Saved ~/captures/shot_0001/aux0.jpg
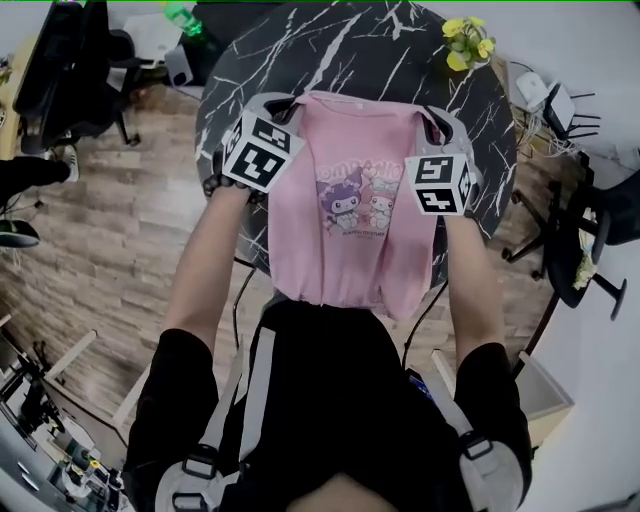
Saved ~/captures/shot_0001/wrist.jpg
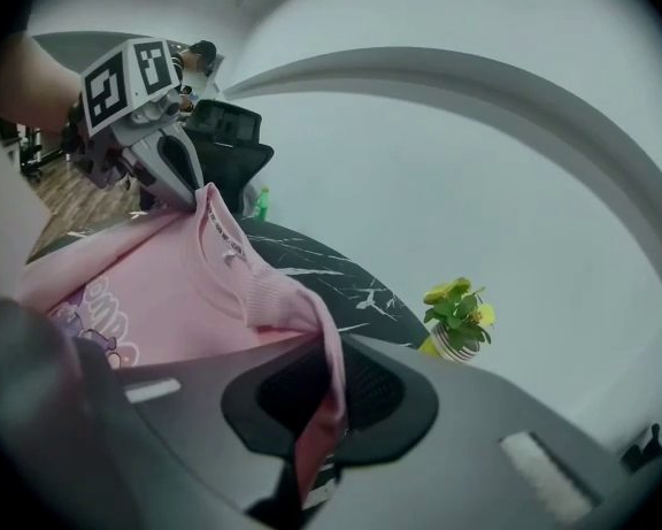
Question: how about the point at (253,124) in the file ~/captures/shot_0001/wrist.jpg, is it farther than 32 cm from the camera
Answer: Yes.

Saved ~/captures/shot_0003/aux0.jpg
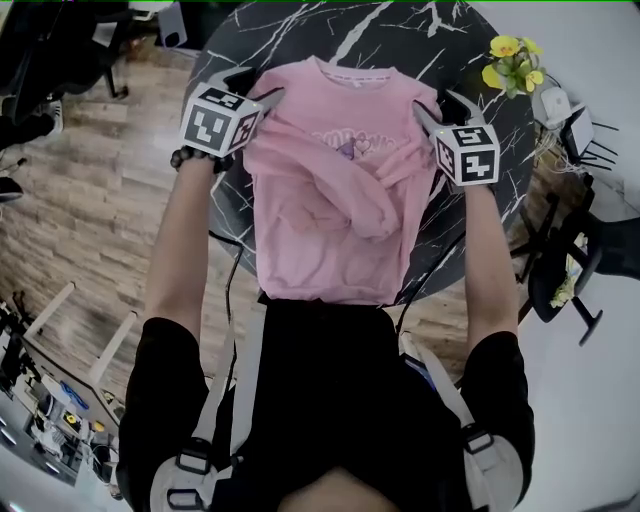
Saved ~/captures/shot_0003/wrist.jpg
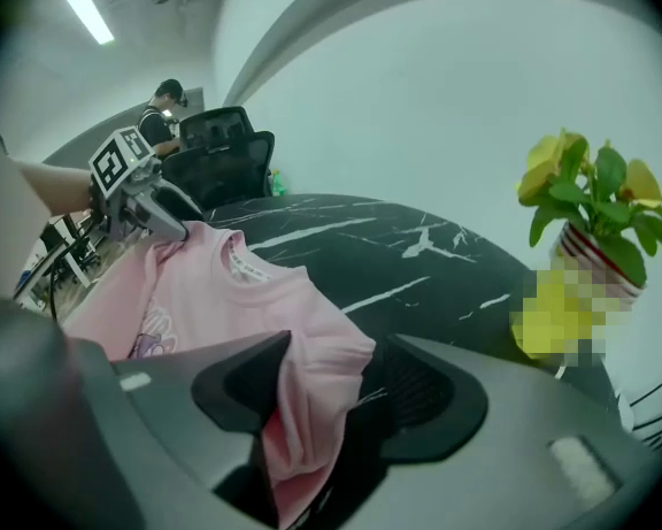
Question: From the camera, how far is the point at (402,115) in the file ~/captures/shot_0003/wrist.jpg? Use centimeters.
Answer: The camera is 40.7 cm from the point at (402,115) in the file ~/captures/shot_0003/wrist.jpg.

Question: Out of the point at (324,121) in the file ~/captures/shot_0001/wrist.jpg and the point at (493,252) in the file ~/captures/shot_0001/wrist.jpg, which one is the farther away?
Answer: That would be the point at (324,121) in the file ~/captures/shot_0001/wrist.jpg.

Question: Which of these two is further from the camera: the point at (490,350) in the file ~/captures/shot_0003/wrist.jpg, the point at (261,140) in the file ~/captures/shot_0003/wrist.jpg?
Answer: I'd go with the point at (261,140) in the file ~/captures/shot_0003/wrist.jpg.

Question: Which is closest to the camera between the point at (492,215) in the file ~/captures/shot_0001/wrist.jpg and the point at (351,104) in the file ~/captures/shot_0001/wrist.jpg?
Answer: I'd say the point at (492,215) in the file ~/captures/shot_0001/wrist.jpg.

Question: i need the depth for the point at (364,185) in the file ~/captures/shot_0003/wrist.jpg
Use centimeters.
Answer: The point at (364,185) in the file ~/captures/shot_0003/wrist.jpg sits about 67.9 cm away.

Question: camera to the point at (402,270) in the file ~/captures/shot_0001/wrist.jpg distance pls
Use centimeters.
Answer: 65.3 cm.

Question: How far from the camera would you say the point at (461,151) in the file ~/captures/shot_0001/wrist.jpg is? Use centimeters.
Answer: Roughly 43.0 cm from the viewpoint.

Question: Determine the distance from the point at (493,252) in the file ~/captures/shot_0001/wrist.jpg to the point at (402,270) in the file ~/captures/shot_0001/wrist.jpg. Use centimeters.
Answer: Straight line: 33.3 cm.

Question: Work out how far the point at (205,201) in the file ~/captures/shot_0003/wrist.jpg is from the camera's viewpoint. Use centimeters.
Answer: Close to 79.8 cm.

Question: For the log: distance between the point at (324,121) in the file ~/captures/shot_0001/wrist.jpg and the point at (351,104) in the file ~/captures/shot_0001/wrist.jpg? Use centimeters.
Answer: 19.0 cm

